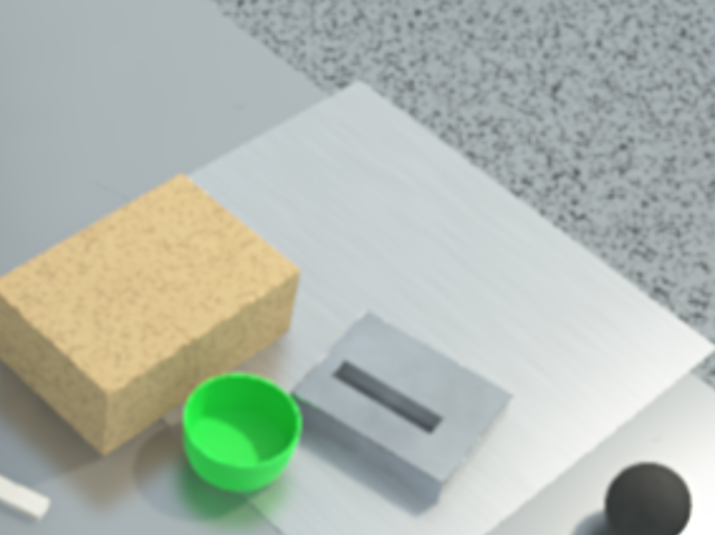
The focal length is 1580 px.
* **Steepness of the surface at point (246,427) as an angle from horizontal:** 0 degrees
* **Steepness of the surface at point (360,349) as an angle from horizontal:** 1 degree
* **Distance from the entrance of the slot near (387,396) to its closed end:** 0.01m
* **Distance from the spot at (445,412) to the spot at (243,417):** 0.10m
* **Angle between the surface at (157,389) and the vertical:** 0 degrees
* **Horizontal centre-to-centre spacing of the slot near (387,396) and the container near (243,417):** 0.08m
